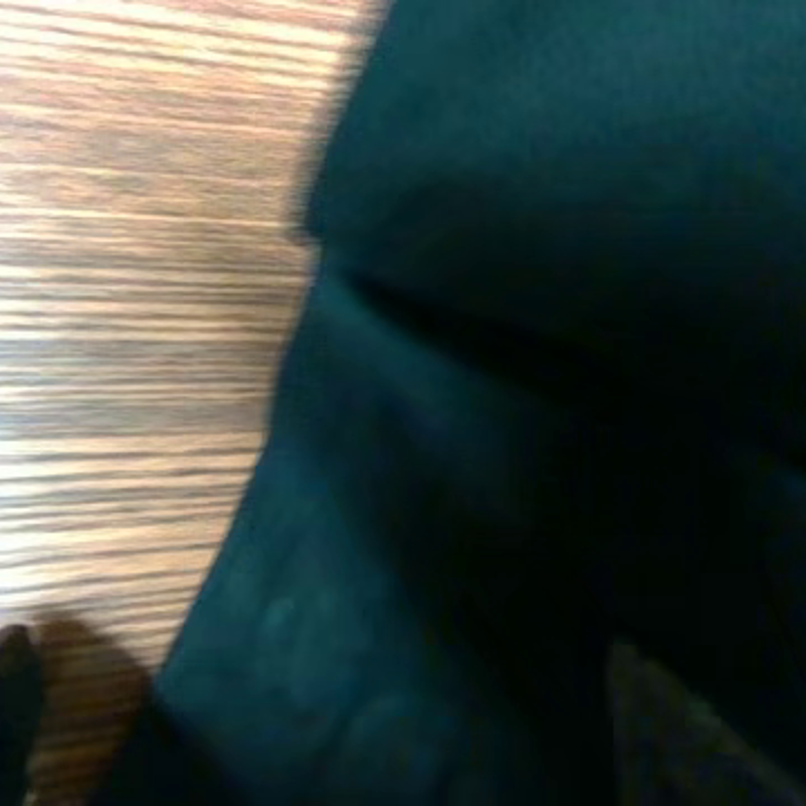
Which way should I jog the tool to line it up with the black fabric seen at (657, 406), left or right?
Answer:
Right.
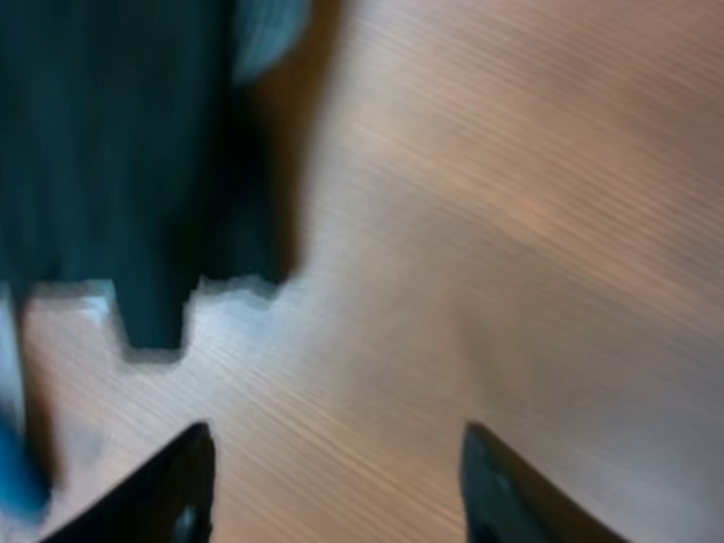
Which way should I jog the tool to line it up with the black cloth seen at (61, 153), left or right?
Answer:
Left.
